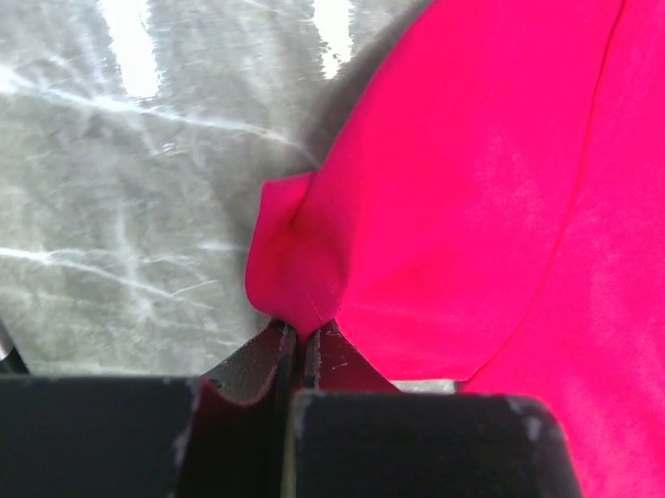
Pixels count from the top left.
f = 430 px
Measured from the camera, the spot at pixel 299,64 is 13.8 cm away.
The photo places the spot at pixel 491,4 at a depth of 13.9 cm.
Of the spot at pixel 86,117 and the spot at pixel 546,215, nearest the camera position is the spot at pixel 86,117.
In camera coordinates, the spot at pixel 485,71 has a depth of 14.7 cm.
